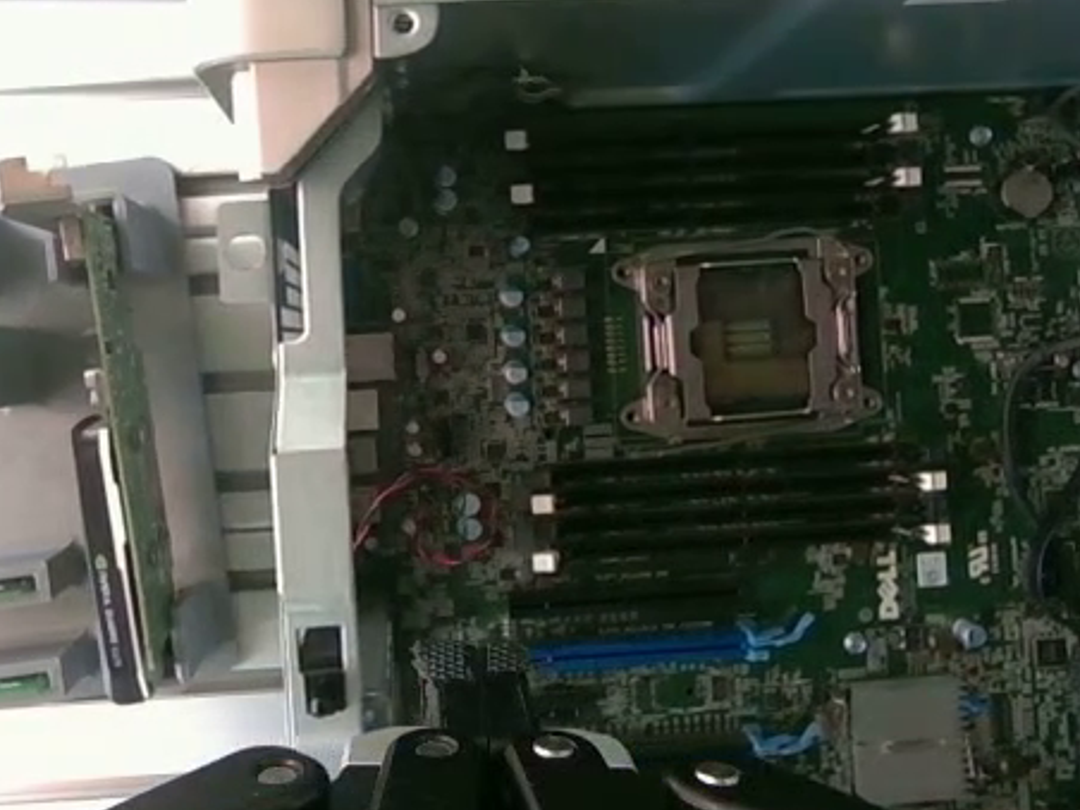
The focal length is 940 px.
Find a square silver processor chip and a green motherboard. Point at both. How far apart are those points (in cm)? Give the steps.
Square silver processor chip: at (904, 720), depth ≈ 35.7 cm
Green motherboard: at (708, 345), depth ≈ 36.0 cm
Difference across the image ≈ 16.2 cm
Depth difference = 36.0 - 35.7 = 0.3 cm
Total distance = √(difference across the image² + depth difference²) = √(16.2² + 0.3²) = 16.2 cm
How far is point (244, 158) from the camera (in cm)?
22.0
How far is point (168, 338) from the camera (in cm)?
37.3
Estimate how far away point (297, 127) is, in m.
0.214
